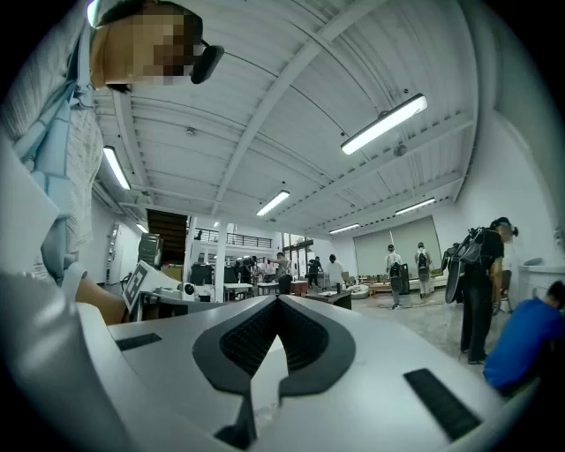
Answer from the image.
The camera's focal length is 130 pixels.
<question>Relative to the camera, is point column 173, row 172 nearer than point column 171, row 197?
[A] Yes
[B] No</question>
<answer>A</answer>
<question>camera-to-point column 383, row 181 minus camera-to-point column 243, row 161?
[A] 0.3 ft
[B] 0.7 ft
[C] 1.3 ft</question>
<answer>C</answer>
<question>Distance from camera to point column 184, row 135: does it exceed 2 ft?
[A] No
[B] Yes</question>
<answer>B</answer>
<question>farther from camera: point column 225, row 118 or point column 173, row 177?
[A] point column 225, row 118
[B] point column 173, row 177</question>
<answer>B</answer>
